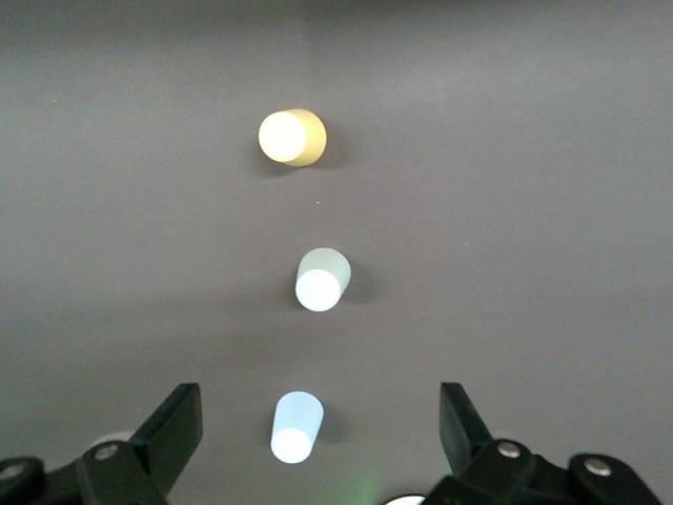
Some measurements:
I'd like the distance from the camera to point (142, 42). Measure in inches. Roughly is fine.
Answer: It's 21 inches away.
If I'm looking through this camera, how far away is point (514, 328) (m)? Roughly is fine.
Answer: Close to 0.61 meters.
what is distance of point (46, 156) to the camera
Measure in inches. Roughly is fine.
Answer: Somewhere near 23 inches.
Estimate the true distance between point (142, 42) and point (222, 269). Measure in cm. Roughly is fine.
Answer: Estimated: 32 centimeters.
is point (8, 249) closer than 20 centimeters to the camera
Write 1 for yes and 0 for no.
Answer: 0
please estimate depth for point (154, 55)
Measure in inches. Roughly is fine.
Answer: Estimated at 21 inches.
